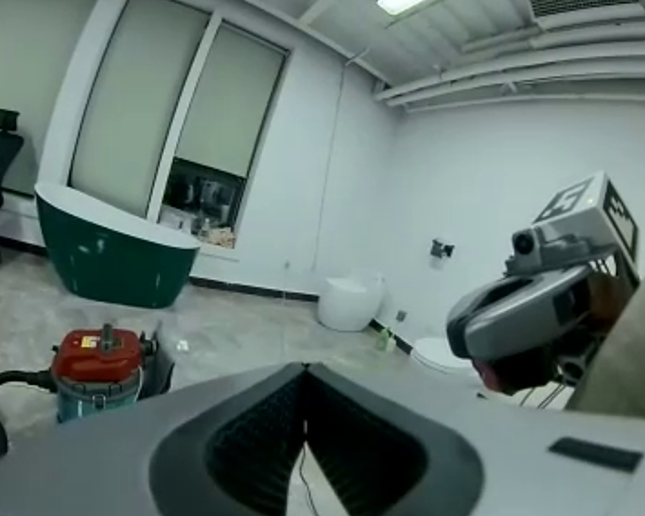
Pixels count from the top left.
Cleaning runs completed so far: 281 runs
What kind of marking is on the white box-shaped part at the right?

Black and white square markers

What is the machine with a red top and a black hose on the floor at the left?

A vacuum cleaner

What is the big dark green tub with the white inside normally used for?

Taking a bath

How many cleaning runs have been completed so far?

281 runs

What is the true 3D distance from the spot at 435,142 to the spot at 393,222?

approximately 3.1 feet

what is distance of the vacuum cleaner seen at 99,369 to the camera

approximately 2.2 feet

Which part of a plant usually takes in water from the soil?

The roots

